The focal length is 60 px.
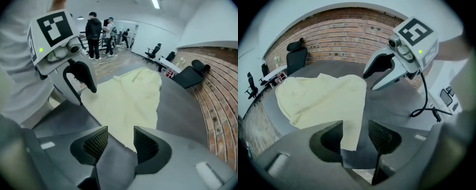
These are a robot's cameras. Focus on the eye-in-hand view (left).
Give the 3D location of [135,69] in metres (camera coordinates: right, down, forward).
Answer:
(0.121, -0.201, 0.463)

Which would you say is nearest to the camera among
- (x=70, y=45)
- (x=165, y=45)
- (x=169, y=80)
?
(x=70, y=45)

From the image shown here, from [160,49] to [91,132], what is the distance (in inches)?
174.94

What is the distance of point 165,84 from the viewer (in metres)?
0.41

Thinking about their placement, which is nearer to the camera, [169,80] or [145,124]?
[145,124]

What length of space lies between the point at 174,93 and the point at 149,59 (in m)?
3.96

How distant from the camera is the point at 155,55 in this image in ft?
9.54

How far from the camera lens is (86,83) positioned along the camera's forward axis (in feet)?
0.58

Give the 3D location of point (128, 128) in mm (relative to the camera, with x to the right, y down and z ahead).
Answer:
(27, 98, 172)

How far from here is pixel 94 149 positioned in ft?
0.24

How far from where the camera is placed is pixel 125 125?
7.01 inches

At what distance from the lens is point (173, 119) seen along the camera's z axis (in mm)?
221

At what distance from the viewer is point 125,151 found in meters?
0.13

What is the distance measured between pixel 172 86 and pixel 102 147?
0.59 meters

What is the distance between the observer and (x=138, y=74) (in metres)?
0.40

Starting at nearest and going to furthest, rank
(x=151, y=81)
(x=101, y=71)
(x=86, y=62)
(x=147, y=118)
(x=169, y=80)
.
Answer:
(x=86, y=62), (x=147, y=118), (x=151, y=81), (x=169, y=80), (x=101, y=71)

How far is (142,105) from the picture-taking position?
0.23 meters

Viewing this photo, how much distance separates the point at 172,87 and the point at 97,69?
196.9 cm

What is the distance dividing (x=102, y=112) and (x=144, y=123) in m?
0.14

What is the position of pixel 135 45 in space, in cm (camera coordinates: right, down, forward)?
(106.3, -324.0, 347.0)

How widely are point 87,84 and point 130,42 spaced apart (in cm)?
515.7

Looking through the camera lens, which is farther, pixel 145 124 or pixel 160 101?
pixel 160 101

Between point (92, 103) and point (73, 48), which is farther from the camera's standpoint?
point (92, 103)
